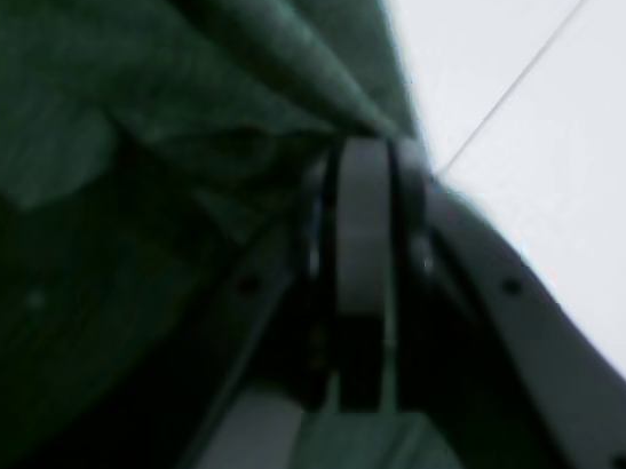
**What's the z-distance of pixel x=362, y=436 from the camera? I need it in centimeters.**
From the look of it, pixel x=362, y=436 is 18.3 cm from the camera.

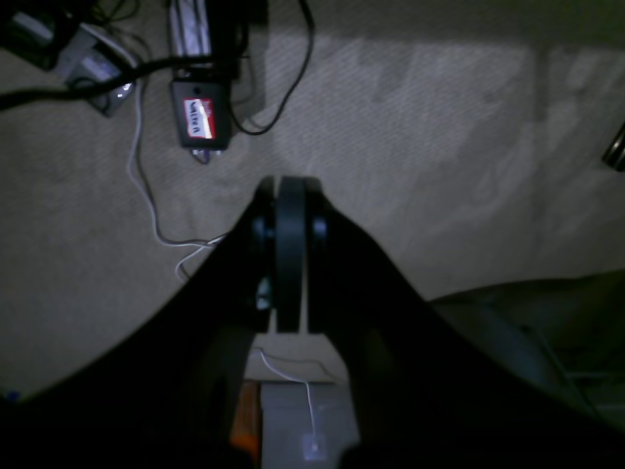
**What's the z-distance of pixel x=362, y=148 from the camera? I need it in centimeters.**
From the look of it, pixel x=362, y=148 is 82.6 cm from the camera.

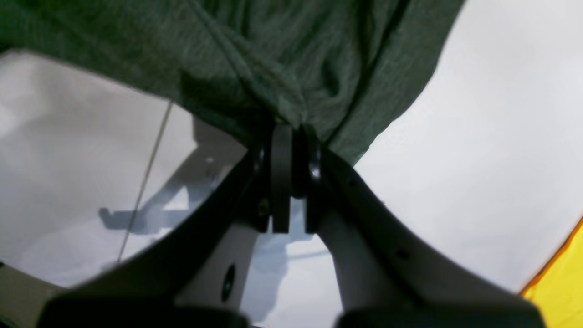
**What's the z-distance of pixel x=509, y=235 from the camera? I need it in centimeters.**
From the look of it, pixel x=509, y=235 is 21.6 cm from the camera.

